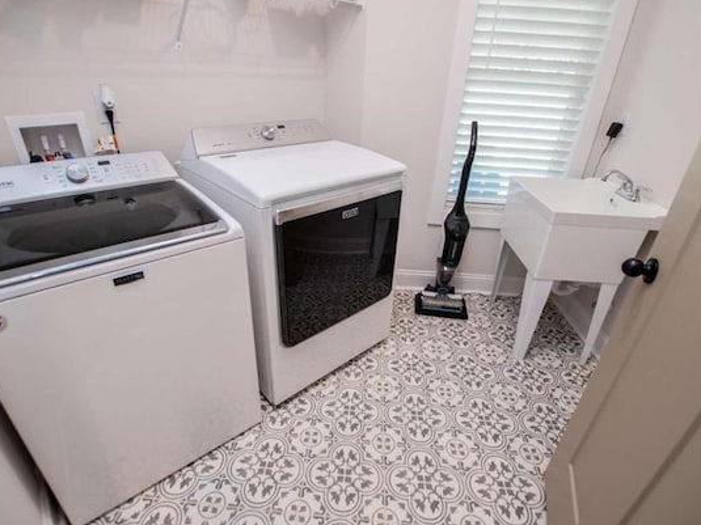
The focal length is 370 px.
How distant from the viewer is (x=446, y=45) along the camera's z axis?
1810mm

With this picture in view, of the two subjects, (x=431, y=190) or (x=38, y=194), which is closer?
(x=38, y=194)

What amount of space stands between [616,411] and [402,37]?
175 centimetres

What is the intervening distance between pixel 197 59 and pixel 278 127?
1.47 ft

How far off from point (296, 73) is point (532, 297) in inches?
64.6

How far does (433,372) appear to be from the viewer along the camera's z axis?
1835mm

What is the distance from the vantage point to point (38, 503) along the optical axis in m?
1.11

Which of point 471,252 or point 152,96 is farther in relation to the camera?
point 471,252

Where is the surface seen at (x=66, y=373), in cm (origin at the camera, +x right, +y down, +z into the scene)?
(-74, 29, 95)

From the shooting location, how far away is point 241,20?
1674 mm

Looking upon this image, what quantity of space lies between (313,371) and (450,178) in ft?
4.30

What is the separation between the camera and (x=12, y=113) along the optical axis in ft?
4.27

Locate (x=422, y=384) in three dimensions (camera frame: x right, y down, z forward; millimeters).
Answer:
(345, 583, 1764)

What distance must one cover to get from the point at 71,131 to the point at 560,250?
2025 mm

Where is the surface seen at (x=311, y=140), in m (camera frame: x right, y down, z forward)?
(-0.19, -0.60, 1.79)

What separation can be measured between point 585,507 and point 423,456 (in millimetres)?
562

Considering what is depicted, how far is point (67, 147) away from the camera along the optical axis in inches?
55.8

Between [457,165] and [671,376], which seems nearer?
[671,376]

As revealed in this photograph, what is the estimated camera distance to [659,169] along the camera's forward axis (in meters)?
1.61

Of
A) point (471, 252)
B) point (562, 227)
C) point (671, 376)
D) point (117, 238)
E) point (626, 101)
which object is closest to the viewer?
point (671, 376)

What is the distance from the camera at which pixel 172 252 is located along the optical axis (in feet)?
3.32

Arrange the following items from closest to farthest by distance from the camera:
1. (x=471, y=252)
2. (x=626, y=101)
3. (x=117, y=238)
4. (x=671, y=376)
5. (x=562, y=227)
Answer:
(x=671, y=376), (x=117, y=238), (x=562, y=227), (x=626, y=101), (x=471, y=252)

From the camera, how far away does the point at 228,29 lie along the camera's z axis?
5.43ft
